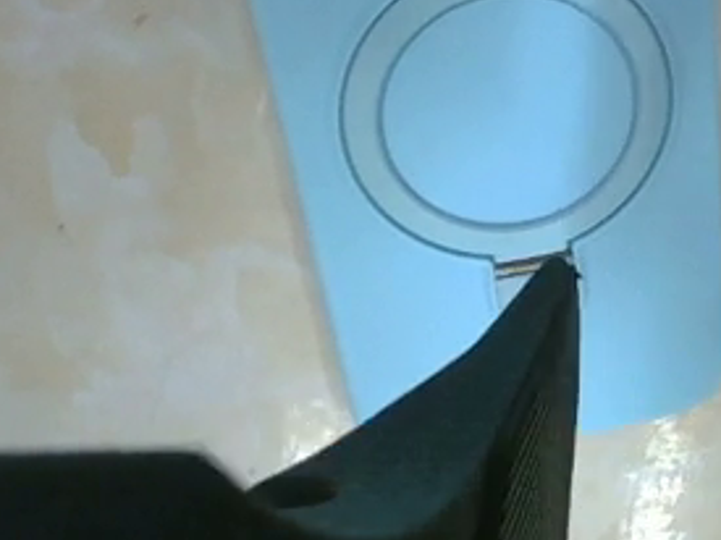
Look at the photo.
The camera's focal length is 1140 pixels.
Q: i need the depth for pixel <326, 250>
Roughly is fine.
A: 20 centimetres
Q: Compute the depth of pixel <40, 11> in camera coordinates. Roughly is fine.
A: 19 centimetres
Q: From where the camera sits, does pixel <494, 378> lie nearer than pixel <719, 155>? Yes or no?
A: yes
Q: Can you tell me whether pixel <391, 431> or pixel <373, 239> is closer to the camera?
A: pixel <391, 431>
Q: Guess how far pixel <273, 40> is from the lens. Roughly is fine.
A: 18 centimetres
Q: Next, the distance between pixel <719, 155> and pixel <326, 250>. Roughly is fine.
A: 7 centimetres
